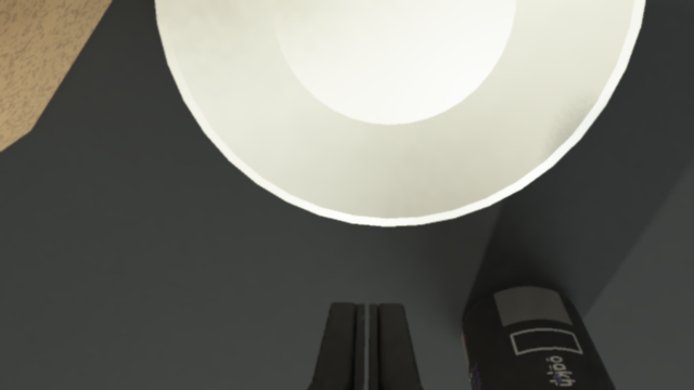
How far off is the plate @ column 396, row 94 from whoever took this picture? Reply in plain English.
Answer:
In camera coordinates, the plate @ column 396, row 94 has a depth of 18.9 cm.
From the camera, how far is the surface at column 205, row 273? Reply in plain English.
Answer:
The surface at column 205, row 273 lies at roughly 23.9 cm from the camera.
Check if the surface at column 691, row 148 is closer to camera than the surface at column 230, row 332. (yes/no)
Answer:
Yes
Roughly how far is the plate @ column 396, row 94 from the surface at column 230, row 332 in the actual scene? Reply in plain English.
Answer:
The distance from the plate @ column 396, row 94 to the surface at column 230, row 332 is 14.3 cm.
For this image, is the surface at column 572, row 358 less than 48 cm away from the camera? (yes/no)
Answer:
Yes
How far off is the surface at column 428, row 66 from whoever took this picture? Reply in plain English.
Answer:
In this image, the depth of the surface at column 428, row 66 is roughly 18.3 cm.
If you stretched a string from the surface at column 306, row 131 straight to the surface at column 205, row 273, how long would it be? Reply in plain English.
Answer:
In the real scene, the surface at column 306, row 131 and the surface at column 205, row 273 are separated by 9.0 cm, point to point.
